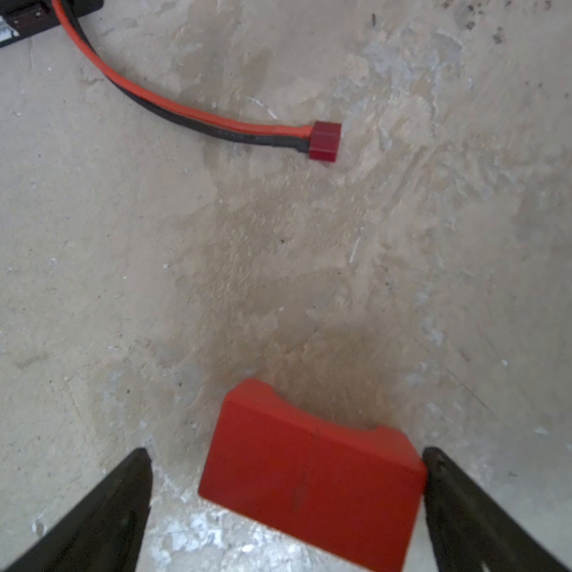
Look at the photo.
Question: Tell me the sideways offset of the red arch near (310, 475) relative to the end effector. Give it in cm. Answer in JSON. Use signs: + is right.
Answer: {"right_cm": 0.8}

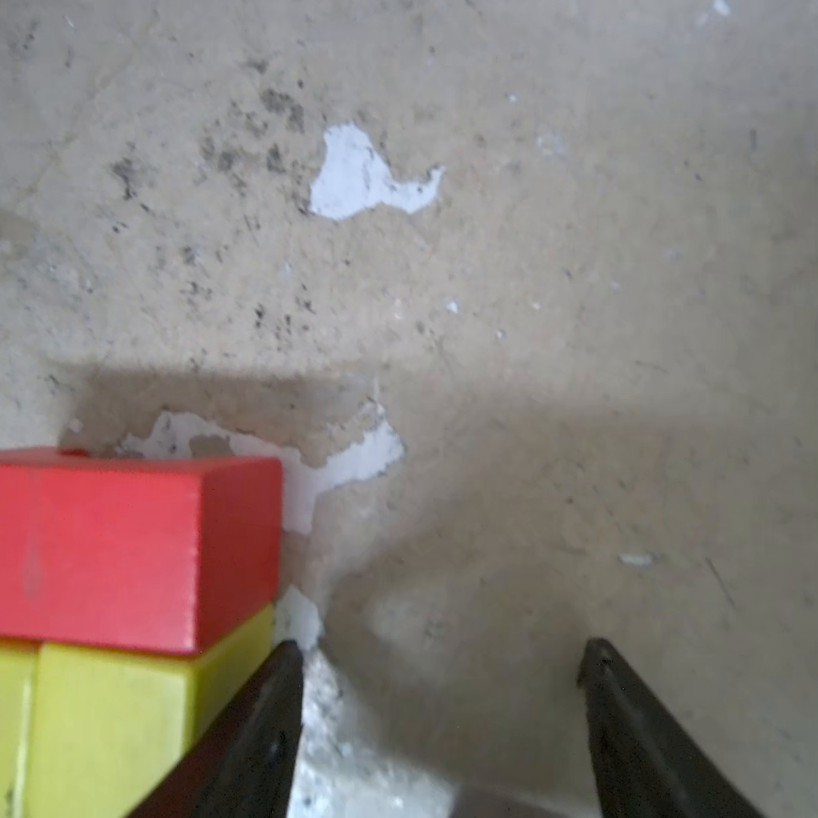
Question: Tell me the sideways offset of the red block near (72, 545) relative to the end effector. Give it in cm. Answer in JSON. Count right as positive.
Answer: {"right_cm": -6.4}

